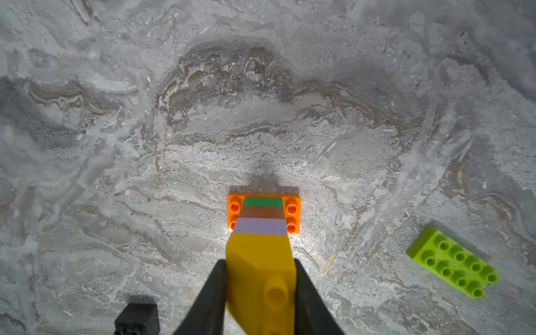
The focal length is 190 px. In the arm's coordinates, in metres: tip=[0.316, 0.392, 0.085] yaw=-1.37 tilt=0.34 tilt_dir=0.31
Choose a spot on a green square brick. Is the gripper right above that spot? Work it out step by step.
Green square brick: pixel (434, 251)
Spot straight below the gripper: (261, 270)
Offset right in the image ≈ 0.143 m
Offset up in the image ≈ -0.025 m (measured parallel to the ground, though from here the point appears above the landing spot)
Image right, in the arm's axes = (cos(yaw), sin(yaw)) = (cos(-1.37), sin(-1.37)) = (0.199, -0.980)
Image up, in the arm's axes = (-sin(yaw), cos(yaw)) = (0.980, 0.199)
Move = offset right * image right + offset up * image up = 0.143 * (0.199, -0.980) + (-0.025) * (0.980, 0.199) = (0.004, -0.145) m
New position = tip + move = (0.316, 0.392) + (0.004, -0.145) = (0.320, 0.247) m
Distance to move = sqrt(0.004^2 + (-0.145)^2) = 0.145 m
Lined up (within 0.02 m)? 0.145 >= 0.02, so no
